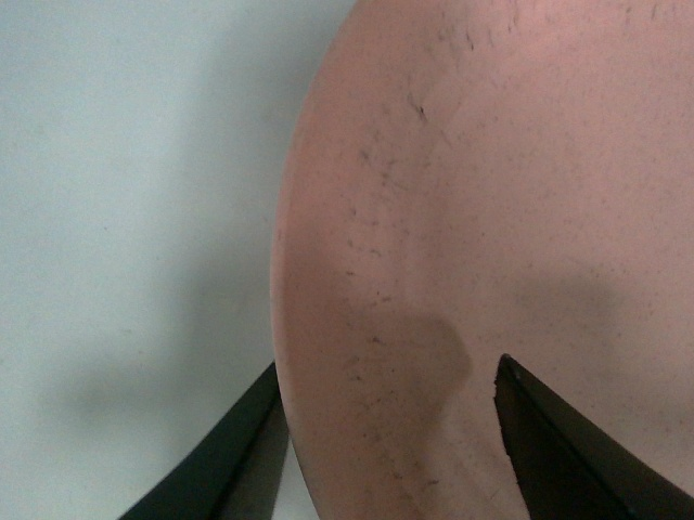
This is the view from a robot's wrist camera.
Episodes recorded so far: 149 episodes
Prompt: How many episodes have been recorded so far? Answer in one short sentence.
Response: So far, 149 episodes have been recorded.

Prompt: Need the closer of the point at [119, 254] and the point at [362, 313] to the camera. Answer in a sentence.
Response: Looking at the point at [119, 254] and the point at [362, 313], the camera sits closer to the point at [362, 313].

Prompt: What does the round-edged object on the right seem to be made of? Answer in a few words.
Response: Probably plastic, with dark specks

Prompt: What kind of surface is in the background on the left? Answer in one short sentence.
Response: It is a plain, smooth, pale surface with soft shadows on it.

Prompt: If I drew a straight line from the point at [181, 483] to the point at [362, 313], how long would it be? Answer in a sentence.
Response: The point at [181, 483] and the point at [362, 313] sit about 2.0 inches from each other.

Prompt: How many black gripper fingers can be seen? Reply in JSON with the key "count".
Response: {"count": 2}

